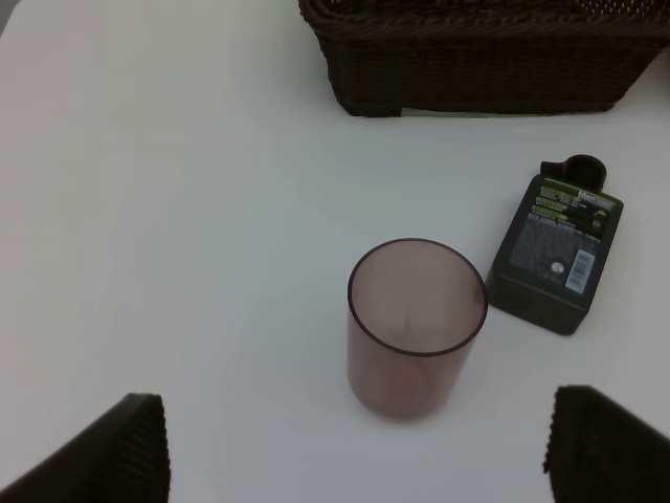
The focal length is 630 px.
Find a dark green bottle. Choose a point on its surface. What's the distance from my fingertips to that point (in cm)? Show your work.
Where the fingertips would meet: at (357, 408), depth ≈ 12.4 cm
Dark green bottle: at (555, 252), depth ≈ 39.6 cm
Forward = object depth - fingertip depth = 39.6 - 12.4 = 27.2 cm
Right of the fingertips ≈ 13.0 cm
Down from the fingertips ≈ -3.1 cm
Straight-line distance = √(forward² + right² + down²) = √(27.2² + 13.0² + (-3.1)²) = 30.3 cm
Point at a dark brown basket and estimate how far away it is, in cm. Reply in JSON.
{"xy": [482, 74], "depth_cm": 46.7}
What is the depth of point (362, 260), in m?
0.312
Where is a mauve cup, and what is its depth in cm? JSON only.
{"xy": [417, 325], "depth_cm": 36.5}
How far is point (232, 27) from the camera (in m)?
0.582
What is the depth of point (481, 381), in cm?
37.8
